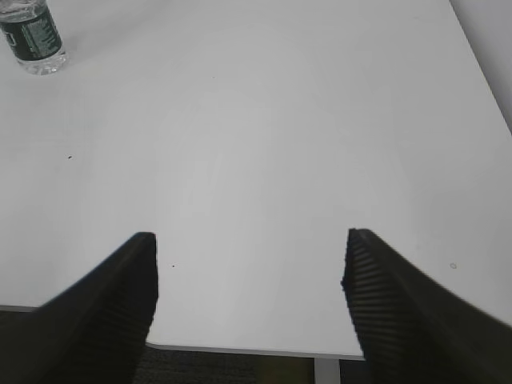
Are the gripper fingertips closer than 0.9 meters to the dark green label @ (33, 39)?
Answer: yep
